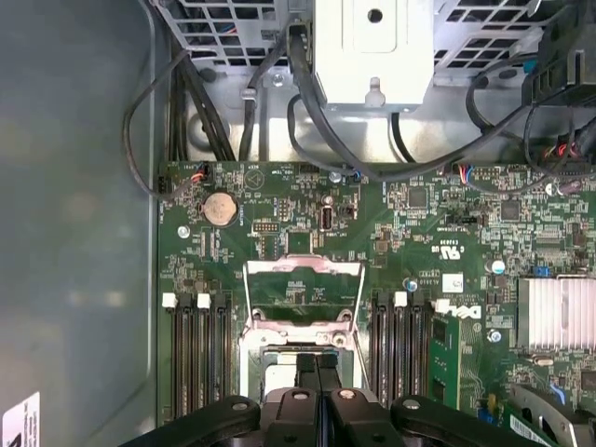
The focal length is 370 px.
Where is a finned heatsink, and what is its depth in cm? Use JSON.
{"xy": [555, 312], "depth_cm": 21.8}
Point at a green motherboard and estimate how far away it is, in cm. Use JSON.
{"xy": [446, 223], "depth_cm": 23.0}
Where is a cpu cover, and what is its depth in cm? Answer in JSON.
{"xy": [304, 262], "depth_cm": 22.6}
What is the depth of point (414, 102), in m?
0.150
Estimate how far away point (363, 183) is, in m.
0.231
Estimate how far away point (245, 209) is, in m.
0.231
